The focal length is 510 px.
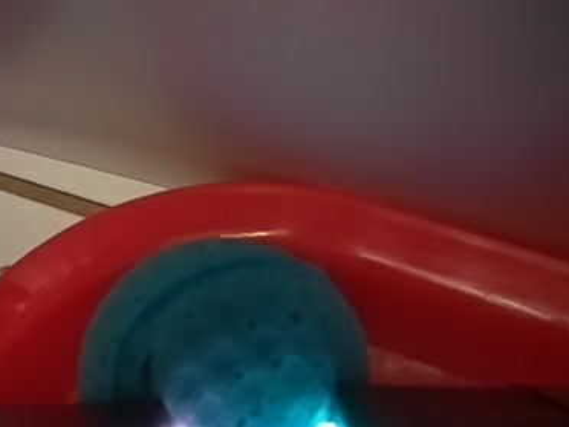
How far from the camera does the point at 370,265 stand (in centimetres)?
7.2

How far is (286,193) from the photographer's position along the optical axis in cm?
7.6

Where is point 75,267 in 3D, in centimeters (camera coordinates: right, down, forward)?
(-3.2, 0.8, 7.6)

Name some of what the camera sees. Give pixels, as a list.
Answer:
- blue ball [227, 383]

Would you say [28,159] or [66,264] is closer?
[66,264]

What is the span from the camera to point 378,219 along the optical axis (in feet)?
0.240

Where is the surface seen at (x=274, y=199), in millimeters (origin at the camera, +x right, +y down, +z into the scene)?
(-1, -2, 76)

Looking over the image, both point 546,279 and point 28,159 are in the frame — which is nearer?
point 546,279

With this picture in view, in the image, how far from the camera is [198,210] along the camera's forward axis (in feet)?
0.251

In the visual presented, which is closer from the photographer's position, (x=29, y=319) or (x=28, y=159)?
(x=29, y=319)

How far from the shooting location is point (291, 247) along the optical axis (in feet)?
0.242

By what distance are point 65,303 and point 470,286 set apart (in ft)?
0.196

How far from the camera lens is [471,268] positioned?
0.070 m

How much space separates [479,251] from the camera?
0.070m

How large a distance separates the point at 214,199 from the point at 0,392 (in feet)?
0.152

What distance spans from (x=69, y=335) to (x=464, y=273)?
0.199ft

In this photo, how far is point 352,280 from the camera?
0.073m
